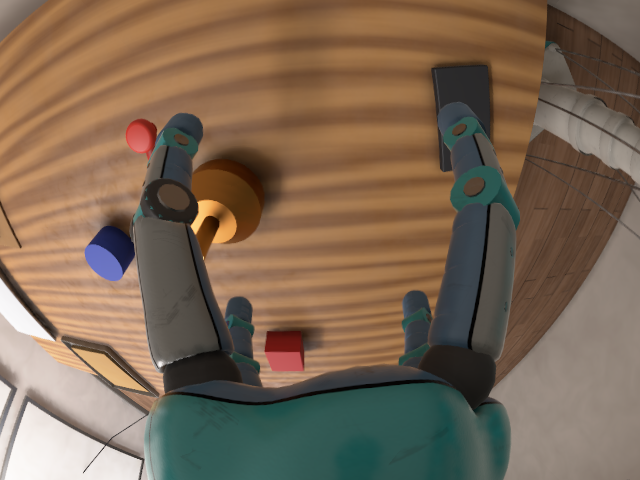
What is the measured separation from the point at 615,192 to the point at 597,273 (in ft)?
2.554

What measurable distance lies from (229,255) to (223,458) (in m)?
0.405

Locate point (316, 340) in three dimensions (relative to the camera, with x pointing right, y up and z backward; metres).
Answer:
(-0.007, -0.211, -0.562)

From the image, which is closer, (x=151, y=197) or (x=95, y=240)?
(x=151, y=197)

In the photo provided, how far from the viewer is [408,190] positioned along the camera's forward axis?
13.73 inches

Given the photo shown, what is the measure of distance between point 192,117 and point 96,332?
84.0 cm

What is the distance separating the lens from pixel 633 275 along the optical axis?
43.60 inches

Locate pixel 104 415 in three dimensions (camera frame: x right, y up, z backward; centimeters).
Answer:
(-317.4, -258.5, -266.6)

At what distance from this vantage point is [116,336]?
59.3cm

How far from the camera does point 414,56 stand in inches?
9.62

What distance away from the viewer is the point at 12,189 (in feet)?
1.004

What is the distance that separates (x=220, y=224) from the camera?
1.000 ft

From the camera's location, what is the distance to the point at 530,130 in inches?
11.24

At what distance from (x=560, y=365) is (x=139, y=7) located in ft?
11.144

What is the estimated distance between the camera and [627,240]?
1178 mm

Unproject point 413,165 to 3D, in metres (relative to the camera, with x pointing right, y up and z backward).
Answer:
(0.116, 0.093, -0.327)

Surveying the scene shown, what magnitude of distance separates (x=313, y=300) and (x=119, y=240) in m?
0.344

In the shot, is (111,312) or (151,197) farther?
(111,312)

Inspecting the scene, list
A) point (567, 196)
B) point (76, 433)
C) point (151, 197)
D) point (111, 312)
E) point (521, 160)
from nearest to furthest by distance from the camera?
point (151, 197) < point (521, 160) < point (111, 312) < point (567, 196) < point (76, 433)

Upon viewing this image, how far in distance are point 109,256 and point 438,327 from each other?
0.459 metres

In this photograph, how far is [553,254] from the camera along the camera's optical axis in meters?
1.446

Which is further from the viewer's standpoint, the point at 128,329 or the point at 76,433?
the point at 76,433

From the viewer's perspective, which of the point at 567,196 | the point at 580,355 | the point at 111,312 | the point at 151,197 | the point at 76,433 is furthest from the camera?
the point at 76,433
